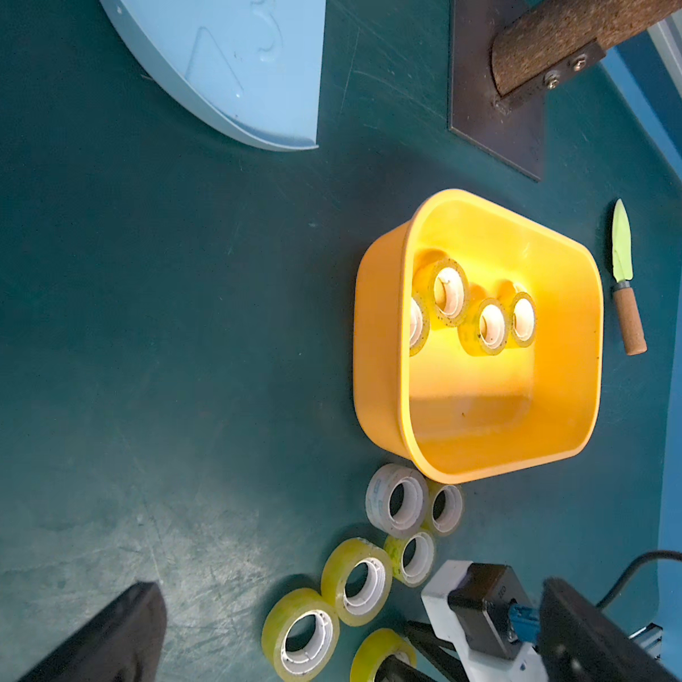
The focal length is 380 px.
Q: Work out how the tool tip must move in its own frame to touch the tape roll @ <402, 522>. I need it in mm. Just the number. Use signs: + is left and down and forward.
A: -36, 130, 134
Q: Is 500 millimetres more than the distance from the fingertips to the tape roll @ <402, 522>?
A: Yes
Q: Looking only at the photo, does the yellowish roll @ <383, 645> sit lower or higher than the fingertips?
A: Lower
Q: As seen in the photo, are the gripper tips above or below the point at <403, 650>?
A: Above
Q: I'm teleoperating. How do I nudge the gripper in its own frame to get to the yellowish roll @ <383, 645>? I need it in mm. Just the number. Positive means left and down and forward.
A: -22, 202, 96
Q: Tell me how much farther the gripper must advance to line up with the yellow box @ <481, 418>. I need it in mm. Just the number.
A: 220
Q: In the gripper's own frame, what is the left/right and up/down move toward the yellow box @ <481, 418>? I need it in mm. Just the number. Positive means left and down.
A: -115, 105
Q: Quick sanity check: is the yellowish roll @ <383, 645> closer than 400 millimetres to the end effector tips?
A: Yes
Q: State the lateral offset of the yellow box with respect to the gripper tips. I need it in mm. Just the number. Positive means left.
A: -115
